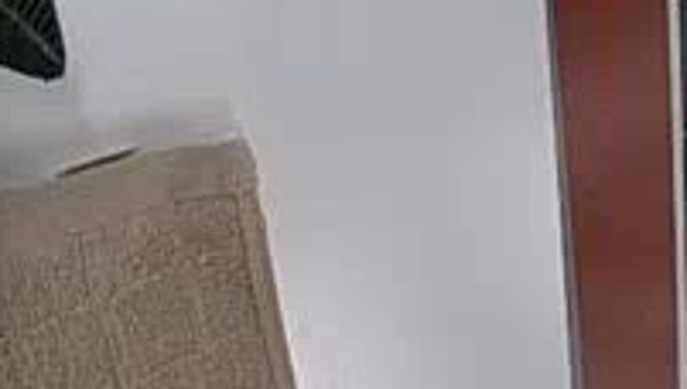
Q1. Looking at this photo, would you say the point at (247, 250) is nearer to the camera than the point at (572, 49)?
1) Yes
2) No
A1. 1)

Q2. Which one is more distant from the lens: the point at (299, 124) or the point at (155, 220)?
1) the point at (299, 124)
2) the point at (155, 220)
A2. 1)

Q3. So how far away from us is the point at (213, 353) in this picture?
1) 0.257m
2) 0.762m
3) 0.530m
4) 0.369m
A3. 1)

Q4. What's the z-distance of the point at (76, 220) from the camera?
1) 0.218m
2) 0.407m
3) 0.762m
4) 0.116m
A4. 1)

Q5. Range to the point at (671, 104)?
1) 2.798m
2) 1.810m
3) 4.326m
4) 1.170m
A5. 1)

